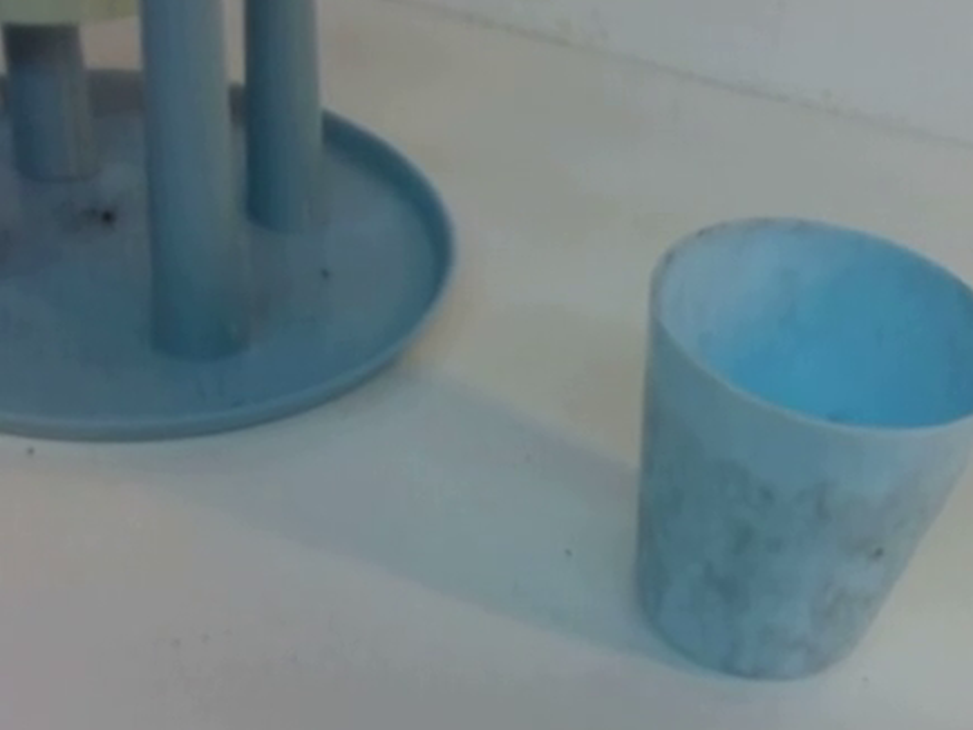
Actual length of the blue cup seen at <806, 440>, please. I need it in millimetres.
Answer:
About 106 mm.
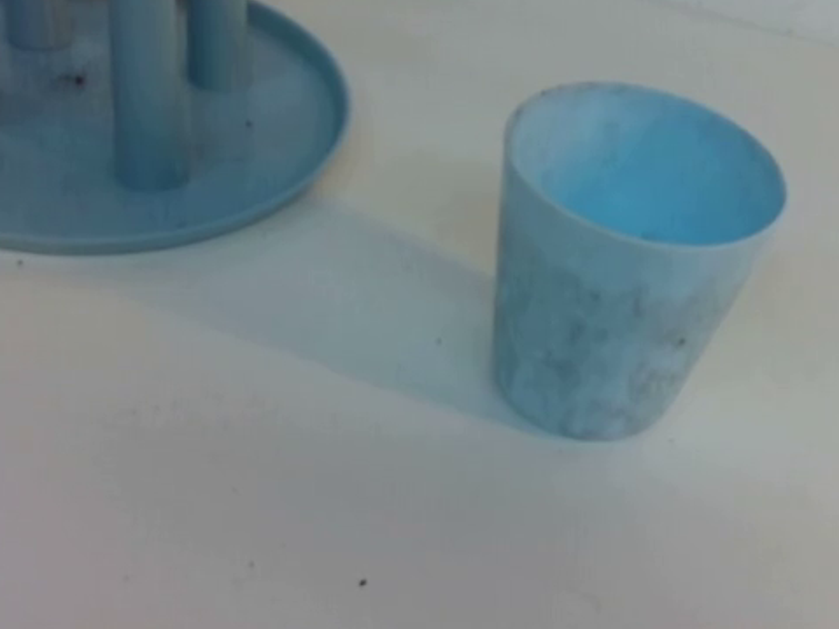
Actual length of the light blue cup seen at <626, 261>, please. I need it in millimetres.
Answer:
About 105 mm.
